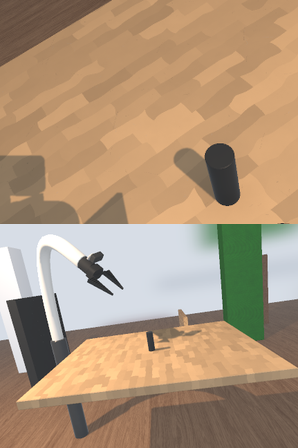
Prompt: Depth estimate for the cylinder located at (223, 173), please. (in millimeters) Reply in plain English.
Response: The z-distance from the camera to the cylinder located at (223, 173) is 365 mm.

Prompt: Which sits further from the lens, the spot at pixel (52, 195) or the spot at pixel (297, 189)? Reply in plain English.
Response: Of the spot at pixel (297, 189) and the spot at pixel (52, 195), the more remote from the camera is the spot at pixel (52, 195).

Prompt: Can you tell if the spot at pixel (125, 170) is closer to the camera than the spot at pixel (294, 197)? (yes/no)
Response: No

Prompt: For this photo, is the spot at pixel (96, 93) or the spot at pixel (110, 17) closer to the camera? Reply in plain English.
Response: Depth-wise, of the spot at pixel (96, 93) and the spot at pixel (110, 17), the nearer is the spot at pixel (96, 93).

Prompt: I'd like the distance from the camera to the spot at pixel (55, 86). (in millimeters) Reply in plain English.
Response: The distance from the camera to the spot at pixel (55, 86) comes out to 596 mm.

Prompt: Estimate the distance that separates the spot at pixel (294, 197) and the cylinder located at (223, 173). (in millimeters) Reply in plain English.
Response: Measured point to point, the spot at pixel (294, 197) and the cylinder located at (223, 173) are 97 mm apart.

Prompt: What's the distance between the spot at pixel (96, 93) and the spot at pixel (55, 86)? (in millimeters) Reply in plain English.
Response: The real-world distance between the spot at pixel (96, 93) and the spot at pixel (55, 86) is approximately 71 mm.

